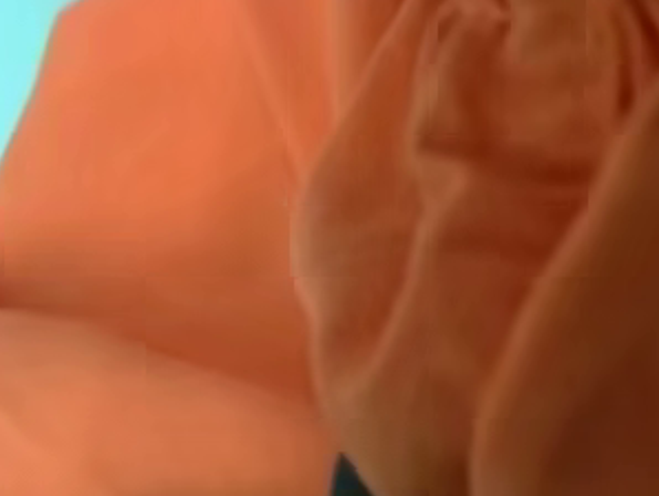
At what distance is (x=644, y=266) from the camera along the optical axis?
0.229 feet

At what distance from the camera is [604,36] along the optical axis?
70mm

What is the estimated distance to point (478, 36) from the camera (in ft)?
0.231

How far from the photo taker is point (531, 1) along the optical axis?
7.0 centimetres

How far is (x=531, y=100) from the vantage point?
7.0 cm

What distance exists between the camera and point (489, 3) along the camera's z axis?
0.231 ft

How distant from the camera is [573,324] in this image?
0.069 m

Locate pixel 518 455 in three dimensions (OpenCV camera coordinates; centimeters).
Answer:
(1.4, 1.6, 6.6)

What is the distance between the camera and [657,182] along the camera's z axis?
0.070m

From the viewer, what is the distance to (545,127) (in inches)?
2.77
